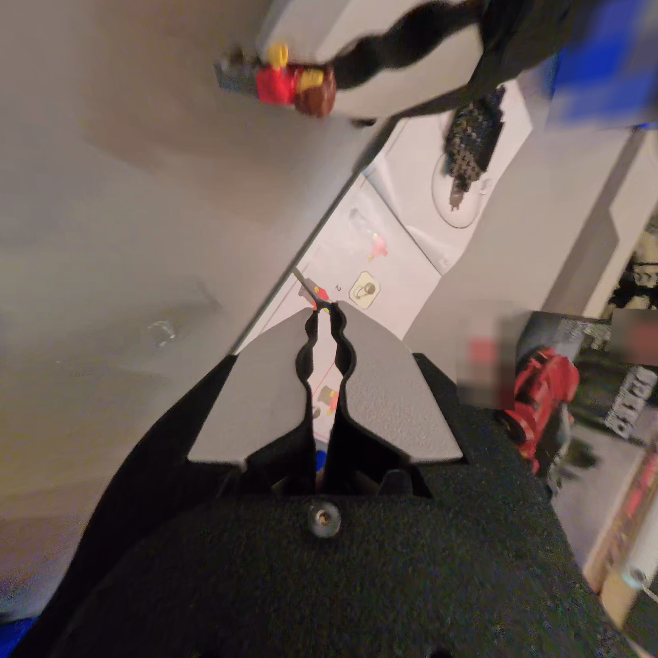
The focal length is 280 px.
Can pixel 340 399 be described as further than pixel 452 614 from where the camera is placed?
Yes

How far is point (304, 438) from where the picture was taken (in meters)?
0.071

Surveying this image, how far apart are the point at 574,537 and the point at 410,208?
0.336 meters

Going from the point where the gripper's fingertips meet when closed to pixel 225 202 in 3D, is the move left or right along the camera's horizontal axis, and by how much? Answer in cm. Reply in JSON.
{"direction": "left", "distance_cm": 6.2}

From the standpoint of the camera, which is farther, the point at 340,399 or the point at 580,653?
the point at 340,399

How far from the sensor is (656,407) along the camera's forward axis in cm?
25.2

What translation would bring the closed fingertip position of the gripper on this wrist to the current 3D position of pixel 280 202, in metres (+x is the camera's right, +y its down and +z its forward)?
(-0.031, -0.075, 0.040)

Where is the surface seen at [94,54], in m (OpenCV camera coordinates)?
(-0.108, -0.127, 0.128)

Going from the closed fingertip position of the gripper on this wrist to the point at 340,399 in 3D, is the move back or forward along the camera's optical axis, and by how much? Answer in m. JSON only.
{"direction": "back", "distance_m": 0.065}

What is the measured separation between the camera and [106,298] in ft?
0.493

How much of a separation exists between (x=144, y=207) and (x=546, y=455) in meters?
0.416

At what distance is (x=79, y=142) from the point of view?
0.432 feet

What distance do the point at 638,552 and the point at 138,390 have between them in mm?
485

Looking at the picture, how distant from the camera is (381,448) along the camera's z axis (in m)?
0.066

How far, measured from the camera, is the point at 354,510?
0.051 m

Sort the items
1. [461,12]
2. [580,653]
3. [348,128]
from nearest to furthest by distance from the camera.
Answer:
1. [580,653]
2. [461,12]
3. [348,128]

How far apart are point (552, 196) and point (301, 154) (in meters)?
0.329

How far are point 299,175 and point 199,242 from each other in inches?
3.14

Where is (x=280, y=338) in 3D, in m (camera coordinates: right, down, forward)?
(-0.018, 0.003, 0.102)

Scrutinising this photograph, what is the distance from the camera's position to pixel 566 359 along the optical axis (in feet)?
1.051

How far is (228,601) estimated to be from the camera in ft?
0.134

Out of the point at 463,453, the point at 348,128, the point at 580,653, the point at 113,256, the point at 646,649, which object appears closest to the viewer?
the point at 580,653

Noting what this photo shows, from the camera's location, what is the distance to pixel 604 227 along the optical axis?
1.376ft

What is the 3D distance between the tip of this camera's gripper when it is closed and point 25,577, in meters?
0.235

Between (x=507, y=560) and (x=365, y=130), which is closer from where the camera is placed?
(x=507, y=560)

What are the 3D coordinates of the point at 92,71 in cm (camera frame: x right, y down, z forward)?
(-11.0, -12.0, 12.8)

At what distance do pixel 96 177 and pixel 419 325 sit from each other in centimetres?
25.8
